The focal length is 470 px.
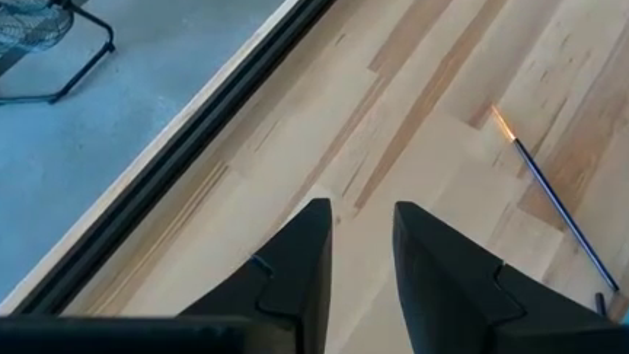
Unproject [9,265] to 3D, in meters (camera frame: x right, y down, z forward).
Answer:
(-0.830, 0.240, 1.302)

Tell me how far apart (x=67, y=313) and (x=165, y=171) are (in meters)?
0.125

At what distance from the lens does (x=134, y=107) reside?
1.479 m

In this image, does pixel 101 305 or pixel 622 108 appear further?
pixel 622 108

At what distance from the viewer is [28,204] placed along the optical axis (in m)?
1.373

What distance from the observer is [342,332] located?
1.086 feet

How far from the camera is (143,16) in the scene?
1.635 metres

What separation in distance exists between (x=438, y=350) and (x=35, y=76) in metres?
1.808

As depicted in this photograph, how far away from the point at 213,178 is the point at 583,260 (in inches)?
11.23

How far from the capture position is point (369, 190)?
372 millimetres

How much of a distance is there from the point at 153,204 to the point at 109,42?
1392 mm

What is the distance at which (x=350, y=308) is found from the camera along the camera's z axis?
33.7 cm

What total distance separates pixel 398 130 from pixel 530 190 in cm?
11.2

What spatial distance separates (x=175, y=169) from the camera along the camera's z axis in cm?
38.5

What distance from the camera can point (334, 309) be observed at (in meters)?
0.338

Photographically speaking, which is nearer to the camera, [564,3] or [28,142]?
[564,3]

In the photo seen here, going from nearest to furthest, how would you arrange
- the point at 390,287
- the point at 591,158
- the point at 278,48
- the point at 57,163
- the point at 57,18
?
the point at 390,287 → the point at 591,158 → the point at 278,48 → the point at 57,18 → the point at 57,163

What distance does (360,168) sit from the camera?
38.1 centimetres

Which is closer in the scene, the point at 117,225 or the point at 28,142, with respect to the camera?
the point at 117,225

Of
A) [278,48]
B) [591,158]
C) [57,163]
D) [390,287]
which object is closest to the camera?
[390,287]

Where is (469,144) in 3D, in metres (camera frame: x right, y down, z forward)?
(0.126, -0.026, 0.379)

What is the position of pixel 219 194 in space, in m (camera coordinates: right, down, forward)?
(-0.077, 0.014, 0.382)

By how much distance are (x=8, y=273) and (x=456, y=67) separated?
134.9 cm
